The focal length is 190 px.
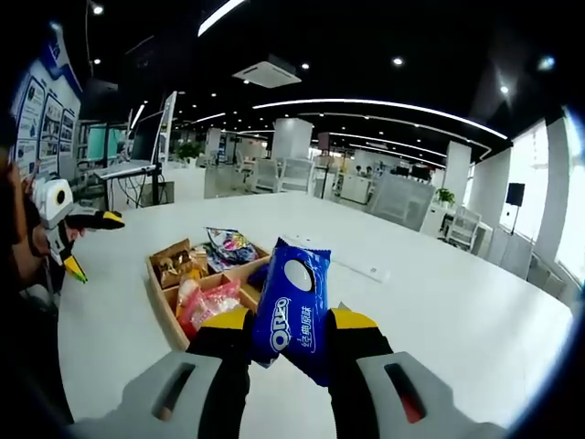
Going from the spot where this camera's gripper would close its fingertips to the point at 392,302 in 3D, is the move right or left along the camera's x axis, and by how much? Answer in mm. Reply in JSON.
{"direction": "right", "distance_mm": 183}

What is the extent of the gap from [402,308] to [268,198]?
31.04 inches

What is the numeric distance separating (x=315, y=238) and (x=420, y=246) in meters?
0.421

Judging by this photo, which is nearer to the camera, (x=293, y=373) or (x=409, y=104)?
(x=293, y=373)

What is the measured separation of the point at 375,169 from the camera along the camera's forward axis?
5.121m

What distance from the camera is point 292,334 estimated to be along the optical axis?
0.250ft

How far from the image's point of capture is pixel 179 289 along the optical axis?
19.0 cm

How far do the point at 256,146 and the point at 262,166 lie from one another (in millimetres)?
2011

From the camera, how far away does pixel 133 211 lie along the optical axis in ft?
1.730

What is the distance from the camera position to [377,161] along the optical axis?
504.9cm

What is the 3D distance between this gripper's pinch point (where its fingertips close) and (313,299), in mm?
34

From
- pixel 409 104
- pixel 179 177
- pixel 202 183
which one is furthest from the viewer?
pixel 409 104

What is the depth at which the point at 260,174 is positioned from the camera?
365.6cm

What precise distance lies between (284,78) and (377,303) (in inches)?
143.89

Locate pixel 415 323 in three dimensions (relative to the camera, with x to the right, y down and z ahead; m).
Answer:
(0.217, 0.174, 0.247)

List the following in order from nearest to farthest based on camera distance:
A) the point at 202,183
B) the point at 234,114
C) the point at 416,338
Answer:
the point at 416,338
the point at 202,183
the point at 234,114

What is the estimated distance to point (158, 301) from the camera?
0.735 feet

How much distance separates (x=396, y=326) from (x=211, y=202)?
75.3cm

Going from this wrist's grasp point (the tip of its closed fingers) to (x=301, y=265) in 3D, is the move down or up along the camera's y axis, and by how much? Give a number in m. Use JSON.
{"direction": "up", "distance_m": 0.028}

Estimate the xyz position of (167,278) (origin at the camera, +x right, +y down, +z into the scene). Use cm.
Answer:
(-16.1, 7.3, 20.9)

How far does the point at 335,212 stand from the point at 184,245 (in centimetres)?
70.9

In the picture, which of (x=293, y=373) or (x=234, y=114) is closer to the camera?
(x=293, y=373)

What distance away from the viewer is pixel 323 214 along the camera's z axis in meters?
0.806

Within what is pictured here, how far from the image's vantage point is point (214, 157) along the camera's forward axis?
511.0 cm

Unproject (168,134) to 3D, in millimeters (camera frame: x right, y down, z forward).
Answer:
(-2161, -1571, 2667)

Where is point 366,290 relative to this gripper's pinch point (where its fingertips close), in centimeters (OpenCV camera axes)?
(13.7, 7.6, 21.0)

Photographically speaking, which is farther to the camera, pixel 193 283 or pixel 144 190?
pixel 144 190
